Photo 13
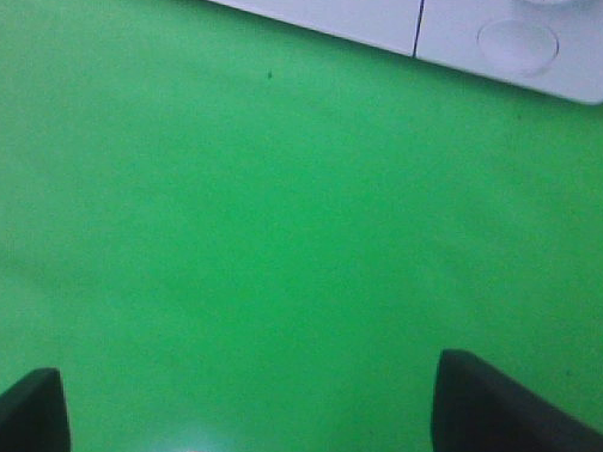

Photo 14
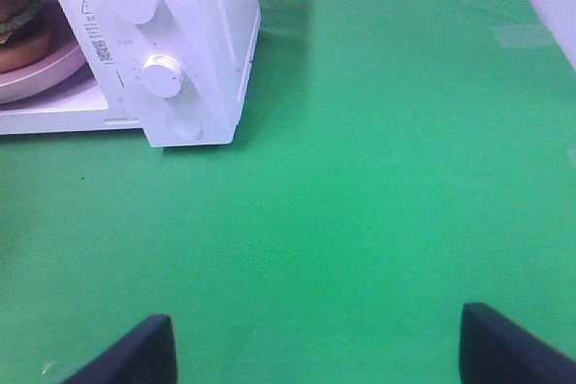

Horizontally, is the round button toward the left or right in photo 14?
left
